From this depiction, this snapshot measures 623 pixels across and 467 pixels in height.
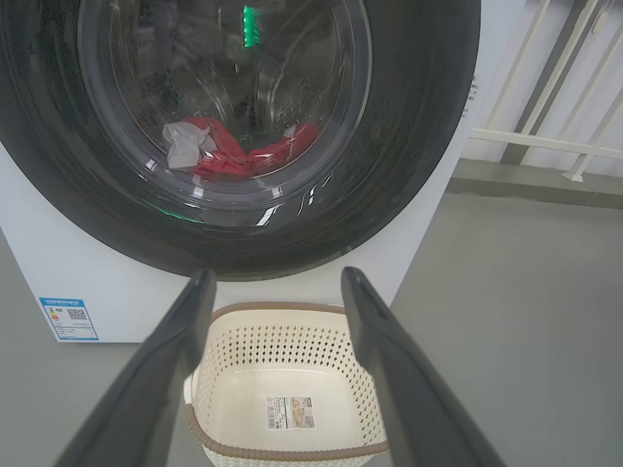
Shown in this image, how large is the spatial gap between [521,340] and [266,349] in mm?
611

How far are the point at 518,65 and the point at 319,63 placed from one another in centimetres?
129.0

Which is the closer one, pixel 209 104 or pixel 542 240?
pixel 209 104

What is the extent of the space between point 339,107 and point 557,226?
1.34 metres

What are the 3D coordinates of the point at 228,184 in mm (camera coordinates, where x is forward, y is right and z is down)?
(452, -121, -70)

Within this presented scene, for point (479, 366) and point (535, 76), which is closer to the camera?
point (479, 366)

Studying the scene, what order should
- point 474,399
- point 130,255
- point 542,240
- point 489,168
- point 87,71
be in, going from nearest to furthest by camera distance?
point 87,71 → point 130,255 → point 474,399 → point 542,240 → point 489,168

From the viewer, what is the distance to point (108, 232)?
1.190 feet

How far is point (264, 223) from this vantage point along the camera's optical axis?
1.316 feet

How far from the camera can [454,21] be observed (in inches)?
11.88

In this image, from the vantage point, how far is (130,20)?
1.107 feet

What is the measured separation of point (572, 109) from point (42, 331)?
2.05m

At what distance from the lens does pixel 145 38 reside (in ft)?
1.20

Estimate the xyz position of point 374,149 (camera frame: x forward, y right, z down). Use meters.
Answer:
(0.371, 0.070, -0.094)

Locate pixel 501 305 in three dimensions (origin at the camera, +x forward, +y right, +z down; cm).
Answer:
(85.8, 49.4, 19.1)

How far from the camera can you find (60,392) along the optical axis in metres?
0.46

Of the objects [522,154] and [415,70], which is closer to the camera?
[415,70]

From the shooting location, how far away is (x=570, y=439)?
0.58 meters

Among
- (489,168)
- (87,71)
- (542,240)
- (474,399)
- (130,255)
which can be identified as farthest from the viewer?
(489,168)

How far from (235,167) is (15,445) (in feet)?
1.72

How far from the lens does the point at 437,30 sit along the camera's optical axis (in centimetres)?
30.7

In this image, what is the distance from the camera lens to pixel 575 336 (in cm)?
81.2

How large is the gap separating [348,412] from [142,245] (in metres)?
0.43
